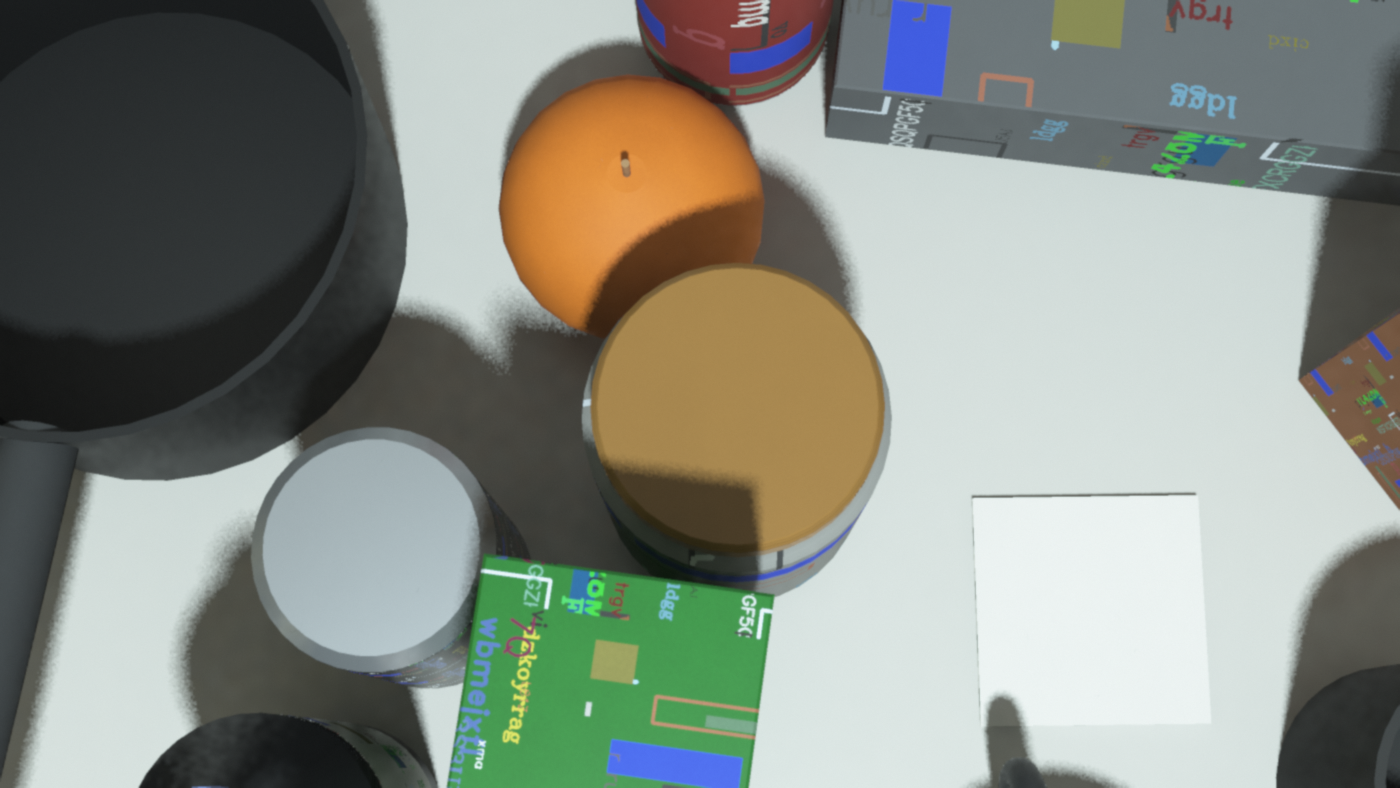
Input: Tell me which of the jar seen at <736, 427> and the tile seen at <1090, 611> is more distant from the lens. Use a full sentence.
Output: As for the jar seen at <736, 427> and the tile seen at <1090, 611>, the farther away is the tile.
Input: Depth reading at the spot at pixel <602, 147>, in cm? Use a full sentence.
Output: The distance between the lens and the spot at pixel <602, 147> is 59.8 cm.
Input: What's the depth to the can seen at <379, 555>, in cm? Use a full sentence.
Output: From where the picture was taken, the can seen at <379, 555> is about 53.0 cm away.
